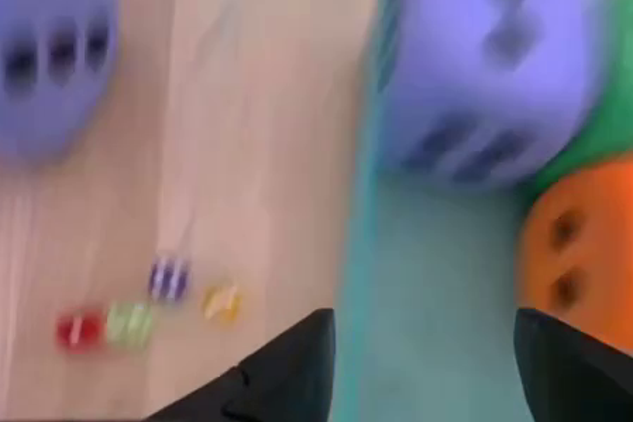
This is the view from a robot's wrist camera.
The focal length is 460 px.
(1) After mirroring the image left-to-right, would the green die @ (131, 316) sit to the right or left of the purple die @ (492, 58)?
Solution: right
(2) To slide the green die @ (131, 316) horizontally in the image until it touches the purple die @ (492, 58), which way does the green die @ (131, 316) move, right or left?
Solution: right
